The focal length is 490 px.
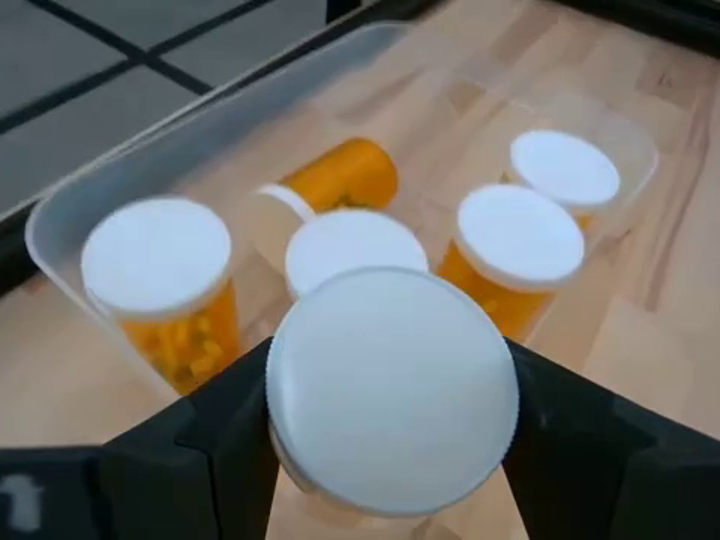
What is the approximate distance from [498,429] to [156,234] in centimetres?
11.9

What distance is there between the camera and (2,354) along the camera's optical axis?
0.621ft

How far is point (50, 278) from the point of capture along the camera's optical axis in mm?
213

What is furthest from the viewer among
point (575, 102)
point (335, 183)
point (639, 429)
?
point (575, 102)

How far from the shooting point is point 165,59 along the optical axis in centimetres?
169.6

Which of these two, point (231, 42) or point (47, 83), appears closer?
point (47, 83)

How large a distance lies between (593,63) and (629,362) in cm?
29.2

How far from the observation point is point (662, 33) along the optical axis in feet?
1.463

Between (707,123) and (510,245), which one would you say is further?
(707,123)

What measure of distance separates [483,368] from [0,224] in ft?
0.732

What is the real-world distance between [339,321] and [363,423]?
0.058ft

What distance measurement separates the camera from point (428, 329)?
8.6 centimetres

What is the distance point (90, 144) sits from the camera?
54.37 inches

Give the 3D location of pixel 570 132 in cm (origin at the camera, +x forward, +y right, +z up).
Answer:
(34.0, 14.5, 9.5)

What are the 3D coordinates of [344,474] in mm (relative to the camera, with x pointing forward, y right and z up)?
(74, -2, -31)

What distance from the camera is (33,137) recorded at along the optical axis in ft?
4.520

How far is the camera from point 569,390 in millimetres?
76
